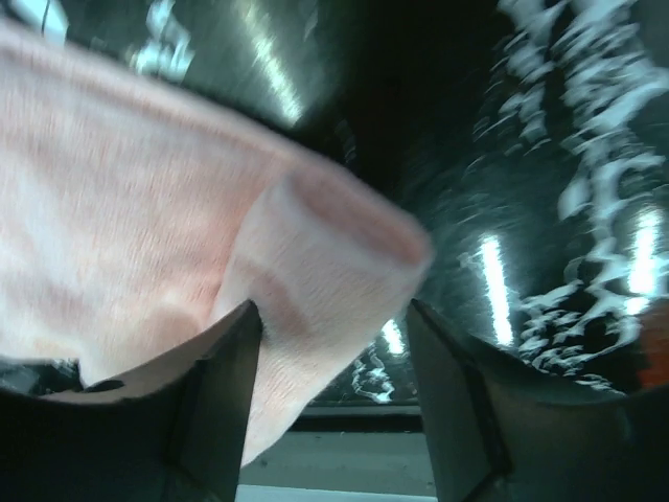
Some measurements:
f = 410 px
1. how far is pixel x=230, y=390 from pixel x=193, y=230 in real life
About 8.3cm.
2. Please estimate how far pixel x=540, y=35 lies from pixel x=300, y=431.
About 30.4cm.
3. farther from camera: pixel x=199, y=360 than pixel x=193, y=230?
No.
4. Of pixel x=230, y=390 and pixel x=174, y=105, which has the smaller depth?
Pixel x=230, y=390.
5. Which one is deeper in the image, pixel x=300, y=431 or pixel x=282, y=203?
Pixel x=300, y=431.
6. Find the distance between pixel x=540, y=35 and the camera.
About 11.4cm.
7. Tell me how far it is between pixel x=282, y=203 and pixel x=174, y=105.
About 5.5cm.
